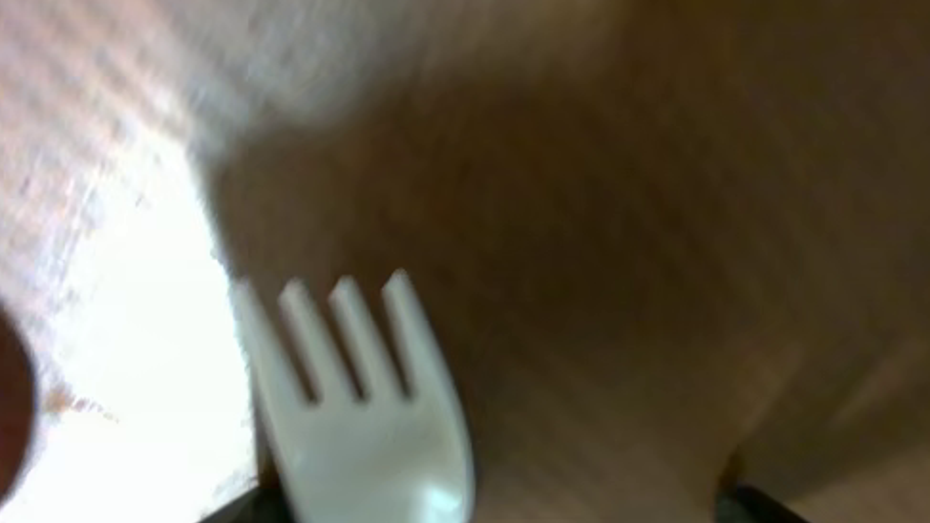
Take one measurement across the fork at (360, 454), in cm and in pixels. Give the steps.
Real span ≈ 2.8 cm
Edge pixels: (282, 475), (464, 427)
Span in pixels = √((464 − 282)² + (475 − 427)²) = 188 px
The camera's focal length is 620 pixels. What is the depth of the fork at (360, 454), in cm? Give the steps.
Distance = focal length × real span ÷ span in pixels = 620 × 2.8 ÷ 188 = 9.2 cm
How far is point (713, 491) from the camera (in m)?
0.094
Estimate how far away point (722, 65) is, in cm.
6.5
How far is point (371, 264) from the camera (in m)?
0.074
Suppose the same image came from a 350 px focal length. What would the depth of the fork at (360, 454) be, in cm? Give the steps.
Distance = focal length × real span ÷ span in pixels = 350 × 2.8 ÷ 188 = 5.2 cm
